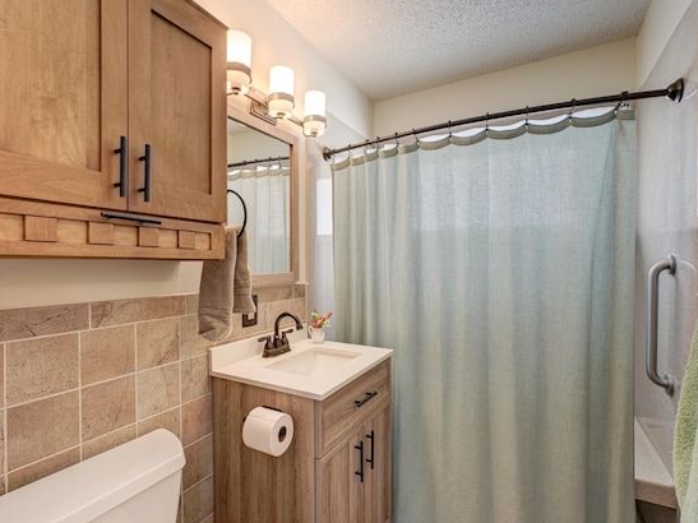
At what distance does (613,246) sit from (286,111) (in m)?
1.44

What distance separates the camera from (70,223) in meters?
0.68

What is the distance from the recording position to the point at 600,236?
1.43m

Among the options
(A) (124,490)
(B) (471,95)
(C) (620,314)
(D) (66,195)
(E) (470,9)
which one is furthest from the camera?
(B) (471,95)

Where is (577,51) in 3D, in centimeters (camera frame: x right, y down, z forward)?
(128, -118, 204)

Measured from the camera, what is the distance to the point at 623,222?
1391mm

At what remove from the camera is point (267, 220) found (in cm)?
162

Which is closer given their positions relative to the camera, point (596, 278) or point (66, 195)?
point (66, 195)

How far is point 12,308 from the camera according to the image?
819 millimetres

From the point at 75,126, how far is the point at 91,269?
1.47 feet

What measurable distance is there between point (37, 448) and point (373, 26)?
210 centimetres

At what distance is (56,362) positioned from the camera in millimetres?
889

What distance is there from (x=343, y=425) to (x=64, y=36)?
1.32 m

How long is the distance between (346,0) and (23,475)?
2.04m

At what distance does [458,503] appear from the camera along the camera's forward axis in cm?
165

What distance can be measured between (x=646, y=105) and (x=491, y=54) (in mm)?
808

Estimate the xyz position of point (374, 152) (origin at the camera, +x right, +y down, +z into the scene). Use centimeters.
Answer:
(13, -59, 191)

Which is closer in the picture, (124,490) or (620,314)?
(124,490)

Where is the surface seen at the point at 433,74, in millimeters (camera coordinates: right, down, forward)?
(524, -1175, 2234)

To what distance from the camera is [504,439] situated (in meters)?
1.57

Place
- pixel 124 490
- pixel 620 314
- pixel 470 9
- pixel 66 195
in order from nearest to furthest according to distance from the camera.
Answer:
pixel 66 195
pixel 124 490
pixel 620 314
pixel 470 9

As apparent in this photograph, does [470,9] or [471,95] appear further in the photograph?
[471,95]

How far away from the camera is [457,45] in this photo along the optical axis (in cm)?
194
